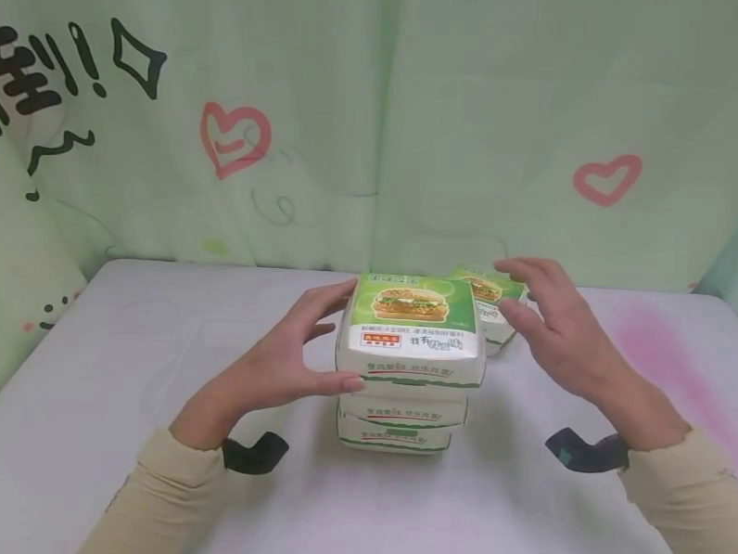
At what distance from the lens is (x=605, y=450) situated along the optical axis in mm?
360

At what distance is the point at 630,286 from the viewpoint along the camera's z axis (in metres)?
0.743

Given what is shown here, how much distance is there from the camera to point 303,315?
1.305 ft

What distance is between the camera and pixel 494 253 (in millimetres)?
694

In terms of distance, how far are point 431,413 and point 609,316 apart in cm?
44.1

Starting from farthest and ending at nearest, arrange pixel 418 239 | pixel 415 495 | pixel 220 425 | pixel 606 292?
pixel 606 292, pixel 418 239, pixel 415 495, pixel 220 425

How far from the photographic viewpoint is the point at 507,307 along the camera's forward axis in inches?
14.32

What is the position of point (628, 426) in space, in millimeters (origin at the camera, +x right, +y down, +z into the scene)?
(196, 126, 341)

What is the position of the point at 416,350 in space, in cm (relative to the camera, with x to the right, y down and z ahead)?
(3.7, 6.3, 34.7)

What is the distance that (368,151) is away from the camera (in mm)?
588

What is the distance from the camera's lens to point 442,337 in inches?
13.88

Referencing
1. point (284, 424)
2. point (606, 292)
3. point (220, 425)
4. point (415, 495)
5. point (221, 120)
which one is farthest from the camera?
point (606, 292)

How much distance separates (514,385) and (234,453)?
0.356 m

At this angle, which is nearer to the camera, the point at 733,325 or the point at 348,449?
the point at 348,449

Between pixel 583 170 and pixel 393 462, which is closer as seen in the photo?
pixel 393 462

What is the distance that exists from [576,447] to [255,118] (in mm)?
546

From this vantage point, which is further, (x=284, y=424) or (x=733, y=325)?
(x=733, y=325)

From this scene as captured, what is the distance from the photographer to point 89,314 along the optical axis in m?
0.635

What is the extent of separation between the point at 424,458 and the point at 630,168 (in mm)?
476

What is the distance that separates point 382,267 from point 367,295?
331mm

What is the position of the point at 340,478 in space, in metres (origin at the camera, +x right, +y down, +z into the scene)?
(-0.030, 0.238, 0.471)

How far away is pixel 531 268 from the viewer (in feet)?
1.348

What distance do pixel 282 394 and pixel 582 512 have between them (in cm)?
33.7
